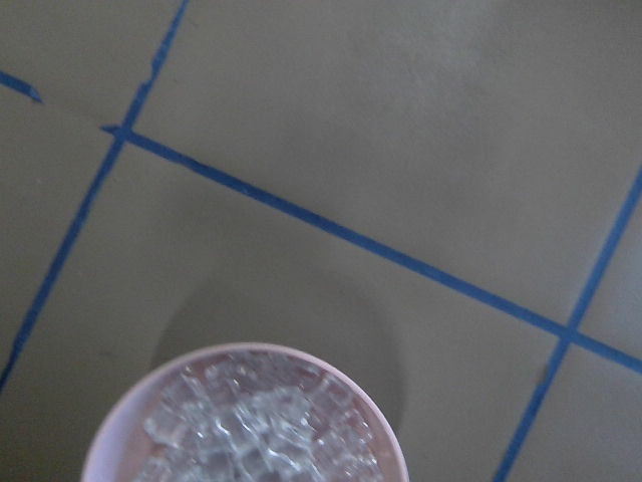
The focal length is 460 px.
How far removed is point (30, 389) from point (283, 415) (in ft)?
0.728

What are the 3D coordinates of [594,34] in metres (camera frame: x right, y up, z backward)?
(0.227, 0.171, -0.385)

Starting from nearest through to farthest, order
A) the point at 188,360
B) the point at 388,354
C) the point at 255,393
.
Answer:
the point at 188,360 < the point at 255,393 < the point at 388,354

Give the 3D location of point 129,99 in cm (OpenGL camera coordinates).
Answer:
(-16.0, 11.6, -38.5)

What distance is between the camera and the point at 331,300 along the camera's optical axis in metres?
0.382

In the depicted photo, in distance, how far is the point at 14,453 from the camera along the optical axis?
0.381 metres

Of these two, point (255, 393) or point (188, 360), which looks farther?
point (255, 393)

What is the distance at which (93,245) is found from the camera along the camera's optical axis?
15.11 inches

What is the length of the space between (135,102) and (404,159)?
8.97 inches

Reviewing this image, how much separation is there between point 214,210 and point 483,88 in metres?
0.244

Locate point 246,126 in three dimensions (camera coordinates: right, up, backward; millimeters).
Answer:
(-63, 94, -385)

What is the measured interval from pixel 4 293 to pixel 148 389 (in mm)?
184

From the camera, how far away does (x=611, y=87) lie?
384mm

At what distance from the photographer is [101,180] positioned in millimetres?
384

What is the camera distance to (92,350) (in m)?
0.382

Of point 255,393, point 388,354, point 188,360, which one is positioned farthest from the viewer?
point 388,354

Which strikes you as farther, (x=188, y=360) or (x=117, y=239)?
(x=117, y=239)

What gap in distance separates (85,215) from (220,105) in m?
0.144

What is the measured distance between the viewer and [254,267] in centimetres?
38.3

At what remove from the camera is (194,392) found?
33.3 centimetres

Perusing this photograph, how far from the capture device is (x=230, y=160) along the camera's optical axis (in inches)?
15.14

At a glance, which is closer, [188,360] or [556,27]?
[188,360]

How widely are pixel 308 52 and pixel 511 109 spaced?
0.175 m
